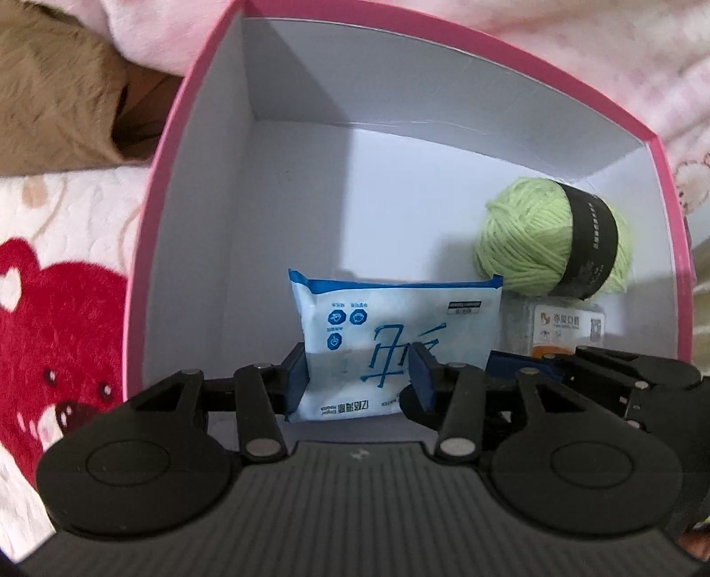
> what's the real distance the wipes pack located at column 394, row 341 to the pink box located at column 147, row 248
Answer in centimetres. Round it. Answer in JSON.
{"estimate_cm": 11}
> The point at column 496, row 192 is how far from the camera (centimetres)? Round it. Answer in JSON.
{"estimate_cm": 23}
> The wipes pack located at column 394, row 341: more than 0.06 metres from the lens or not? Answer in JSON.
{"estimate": true}
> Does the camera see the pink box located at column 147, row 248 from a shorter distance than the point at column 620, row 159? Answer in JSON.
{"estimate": true}
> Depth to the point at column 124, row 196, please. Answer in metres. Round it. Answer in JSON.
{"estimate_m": 0.18}
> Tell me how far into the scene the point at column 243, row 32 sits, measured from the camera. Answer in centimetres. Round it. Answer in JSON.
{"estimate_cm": 12}
